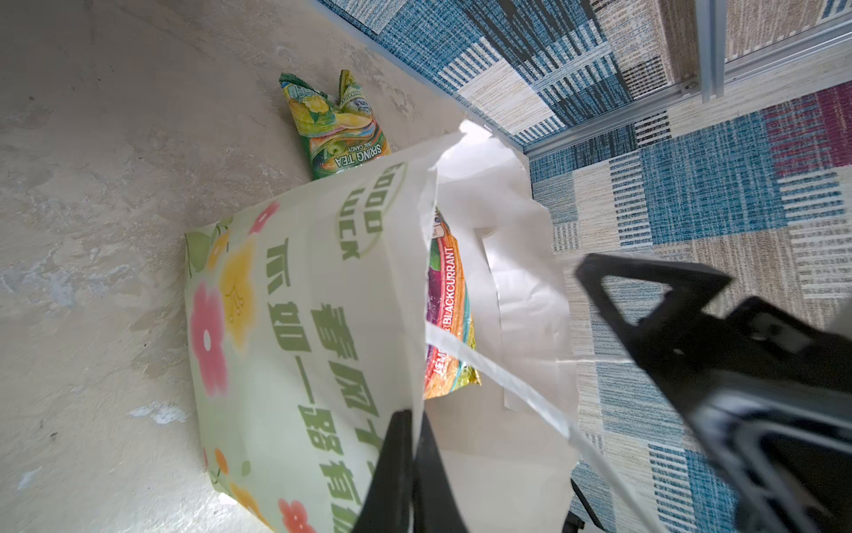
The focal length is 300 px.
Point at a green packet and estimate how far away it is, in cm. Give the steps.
Pixel: (336, 125)
Edges: (296, 128), (368, 102)
Size in the image = sqrt((368 - 296)^2 + (128 - 102)^2) = 77 px
Real size ≈ 9.8 cm
Depth = focal length * real size / size in the image = 300 * 9.8 / 77 = 38.2 cm
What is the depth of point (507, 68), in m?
0.583
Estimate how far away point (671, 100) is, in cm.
65.5
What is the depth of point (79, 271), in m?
0.223
